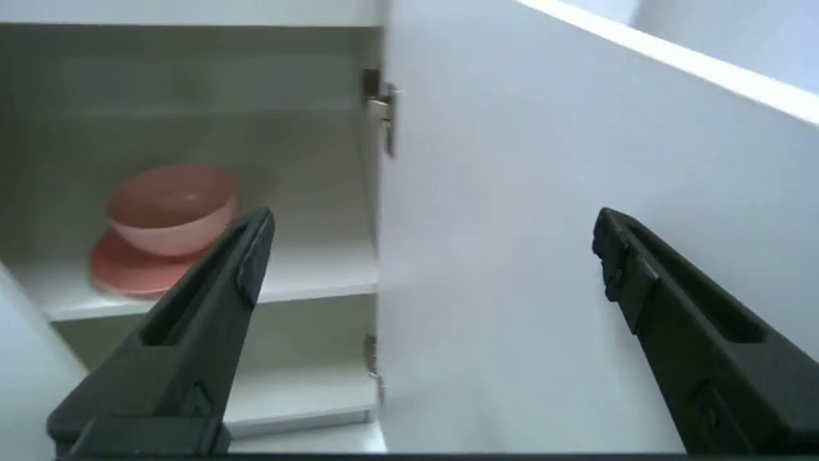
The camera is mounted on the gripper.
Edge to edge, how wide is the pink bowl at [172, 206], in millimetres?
140
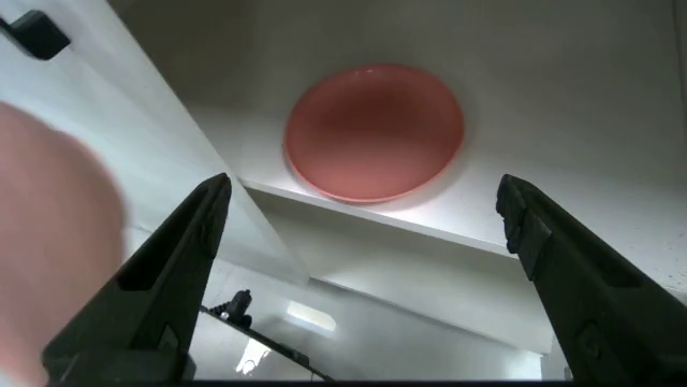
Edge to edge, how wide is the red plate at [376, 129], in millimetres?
162
